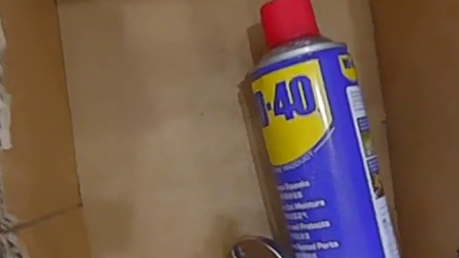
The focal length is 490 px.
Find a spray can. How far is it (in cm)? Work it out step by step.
Location: (310, 107)
Opposite edges: (271, 167), (372, 141)
Span in the image = √((372 - 271)² + (167 - 141)²) = 104 px
Actual span ≈ 6.2 cm
Distance = focal length · actual span / span in the image = 490 · 6.2 / 104 = 29.2 cm
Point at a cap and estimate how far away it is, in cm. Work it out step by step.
Location: (286, 16)
Opposite edges: (262, 26), (314, 11)
Span in the image = √((314 - 262)² + (26 - 11)²) = 54 px
Actual span ≈ 3.3 cm
Distance = focal length · actual span / span in the image = 490 · 3.3 / 54 = 29.9 cm
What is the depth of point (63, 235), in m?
0.266
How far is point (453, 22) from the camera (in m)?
0.258
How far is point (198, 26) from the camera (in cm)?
33.4
